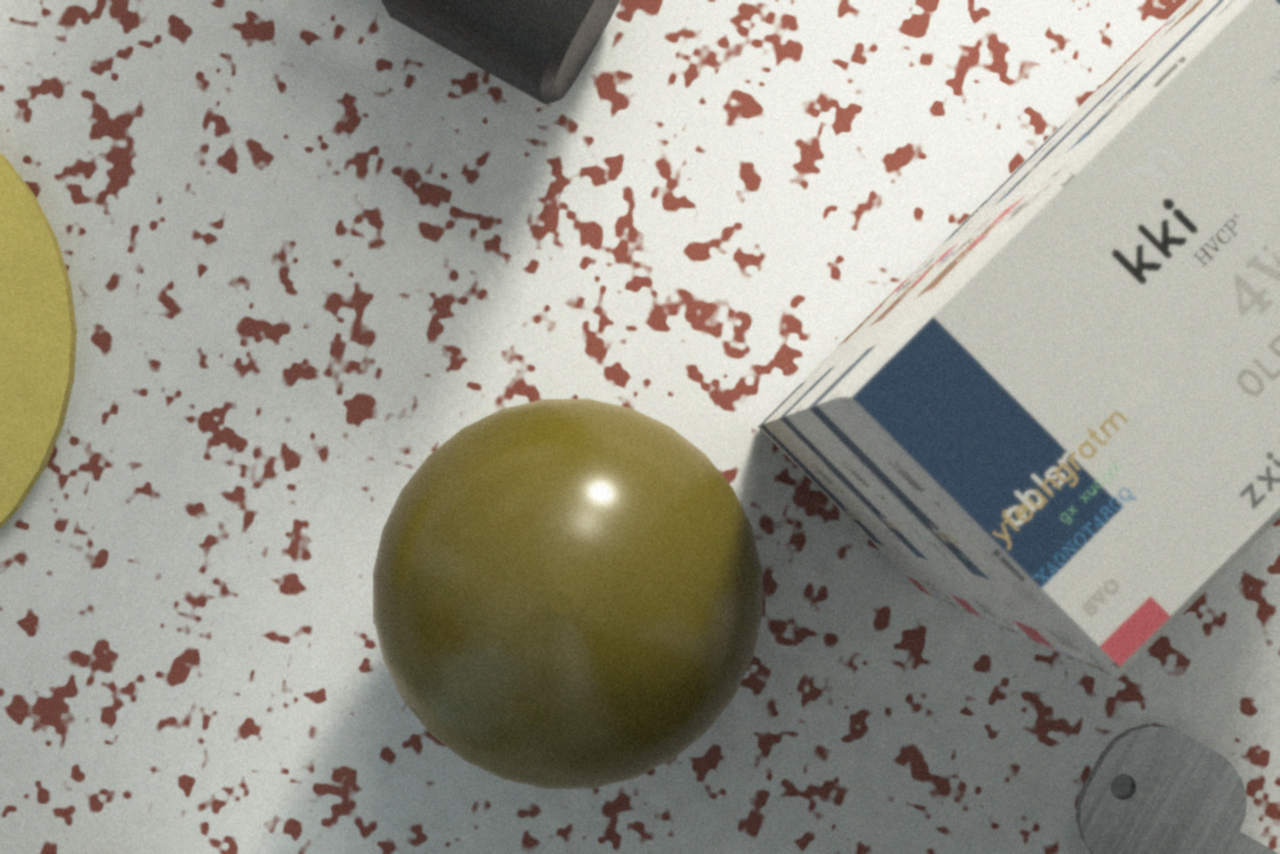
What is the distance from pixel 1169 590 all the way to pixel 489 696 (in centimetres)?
13.1

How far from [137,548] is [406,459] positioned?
44 millimetres

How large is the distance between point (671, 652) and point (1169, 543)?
11.9cm

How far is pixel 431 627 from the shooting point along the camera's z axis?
1.109 ft

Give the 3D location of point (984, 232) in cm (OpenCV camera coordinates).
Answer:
(3.8, -2.1, 27.1)

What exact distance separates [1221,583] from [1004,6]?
9.6cm

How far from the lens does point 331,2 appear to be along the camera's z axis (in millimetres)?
389

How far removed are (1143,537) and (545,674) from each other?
12.3 cm

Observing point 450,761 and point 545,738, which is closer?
point 545,738

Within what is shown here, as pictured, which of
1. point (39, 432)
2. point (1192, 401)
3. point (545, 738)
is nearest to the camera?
point (1192, 401)

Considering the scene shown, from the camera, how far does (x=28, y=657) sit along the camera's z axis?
38.7cm

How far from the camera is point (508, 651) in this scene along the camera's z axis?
1.092 feet

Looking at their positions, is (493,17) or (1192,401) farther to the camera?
(493,17)

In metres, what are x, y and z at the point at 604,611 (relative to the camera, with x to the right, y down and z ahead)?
(-0.005, 0.025, 0.332)

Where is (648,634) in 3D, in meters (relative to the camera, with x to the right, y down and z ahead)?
(0.001, 0.028, 0.334)

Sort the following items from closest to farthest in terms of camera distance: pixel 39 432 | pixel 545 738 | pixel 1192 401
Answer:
pixel 1192 401 → pixel 545 738 → pixel 39 432

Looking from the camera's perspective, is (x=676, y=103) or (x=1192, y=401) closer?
(x=1192, y=401)

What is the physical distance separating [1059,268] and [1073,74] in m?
0.17

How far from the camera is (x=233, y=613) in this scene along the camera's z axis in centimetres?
38.8

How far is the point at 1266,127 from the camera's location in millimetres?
228

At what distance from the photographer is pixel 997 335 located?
0.23 meters

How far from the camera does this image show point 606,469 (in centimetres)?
33.9

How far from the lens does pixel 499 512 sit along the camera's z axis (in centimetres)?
33.6
